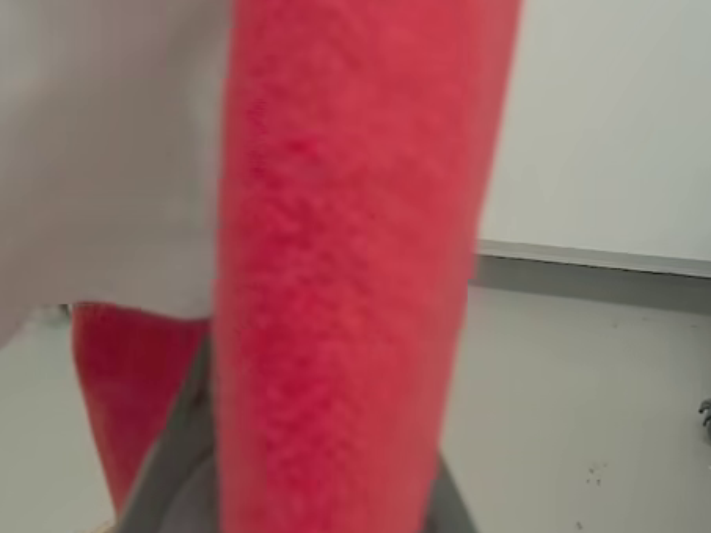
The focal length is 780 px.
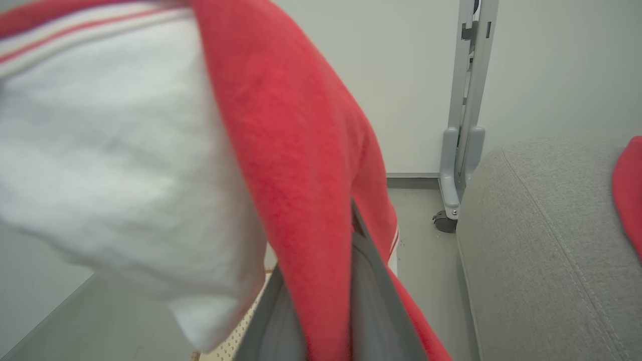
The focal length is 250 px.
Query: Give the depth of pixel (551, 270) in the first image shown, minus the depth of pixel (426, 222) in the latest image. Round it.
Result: 22 centimeters
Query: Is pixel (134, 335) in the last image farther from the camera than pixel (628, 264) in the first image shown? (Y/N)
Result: N
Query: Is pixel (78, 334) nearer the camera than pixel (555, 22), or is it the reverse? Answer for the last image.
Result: Pixel (555, 22)
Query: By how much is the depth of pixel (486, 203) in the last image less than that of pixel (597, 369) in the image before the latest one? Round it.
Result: 43 centimeters
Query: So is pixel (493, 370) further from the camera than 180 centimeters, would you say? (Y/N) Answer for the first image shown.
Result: N
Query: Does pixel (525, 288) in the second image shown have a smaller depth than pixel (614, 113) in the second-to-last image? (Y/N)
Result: Y
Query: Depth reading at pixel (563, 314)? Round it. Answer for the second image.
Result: ~21 centimeters
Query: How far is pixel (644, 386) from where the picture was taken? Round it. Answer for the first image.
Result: ~79 centimeters
